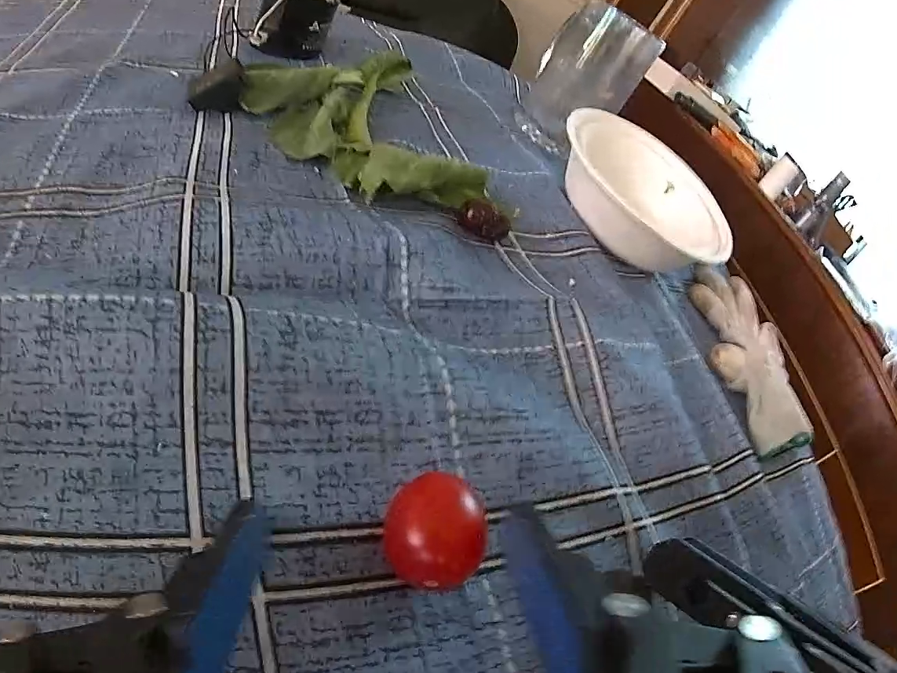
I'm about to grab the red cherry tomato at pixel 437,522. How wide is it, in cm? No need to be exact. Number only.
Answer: 3
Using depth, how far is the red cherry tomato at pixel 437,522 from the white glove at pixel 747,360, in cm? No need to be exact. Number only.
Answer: 28
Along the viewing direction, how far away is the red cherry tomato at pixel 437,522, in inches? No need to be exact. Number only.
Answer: 4
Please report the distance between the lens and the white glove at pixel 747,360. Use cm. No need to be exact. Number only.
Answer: 26
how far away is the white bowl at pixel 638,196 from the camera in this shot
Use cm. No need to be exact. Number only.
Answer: 33
